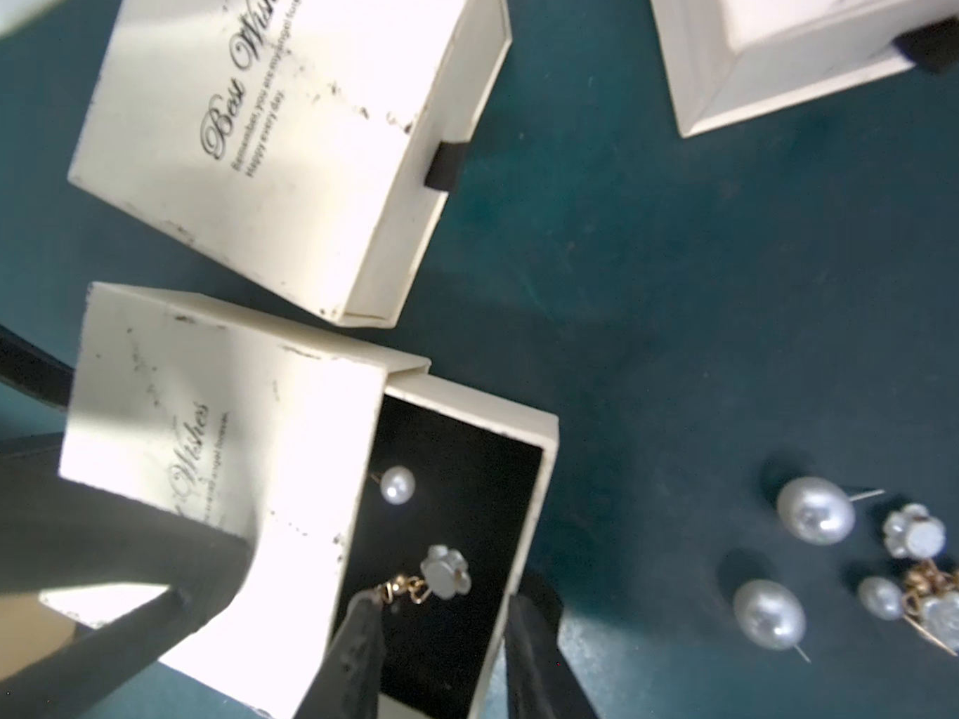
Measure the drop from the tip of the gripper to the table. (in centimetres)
I'd estimate 3.8 cm.
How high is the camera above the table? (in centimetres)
It's 13.0 cm up.
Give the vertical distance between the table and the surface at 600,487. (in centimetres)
Its height is 0.0 cm.
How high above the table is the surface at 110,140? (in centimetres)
Its height is 3.6 cm.
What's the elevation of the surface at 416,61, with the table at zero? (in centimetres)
It's 3.5 cm up.
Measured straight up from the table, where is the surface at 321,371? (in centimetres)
It's 3.7 cm up.
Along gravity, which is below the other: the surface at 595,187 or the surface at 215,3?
The surface at 595,187 is lower.
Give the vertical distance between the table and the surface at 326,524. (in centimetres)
It's 3.6 cm up.
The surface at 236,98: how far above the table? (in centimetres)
Its height is 3.6 cm.
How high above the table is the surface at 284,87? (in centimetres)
Its height is 3.6 cm.
